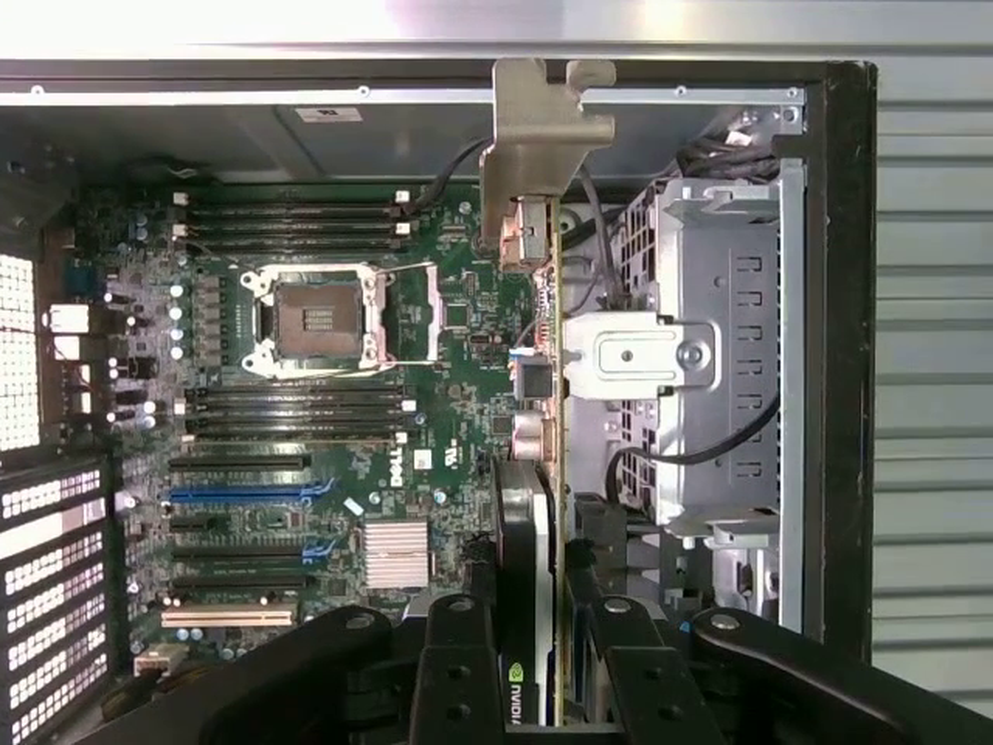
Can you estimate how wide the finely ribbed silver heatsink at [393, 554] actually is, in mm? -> Roughly 43 millimeters.
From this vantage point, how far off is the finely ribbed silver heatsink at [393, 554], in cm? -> Roughly 41.0 centimeters from the viewpoint.
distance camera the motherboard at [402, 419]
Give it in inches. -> Estimated at 16.2 inches.
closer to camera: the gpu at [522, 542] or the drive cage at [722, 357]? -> Looks like the gpu.
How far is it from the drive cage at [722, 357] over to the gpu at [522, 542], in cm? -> Approximately 24.0 centimeters.
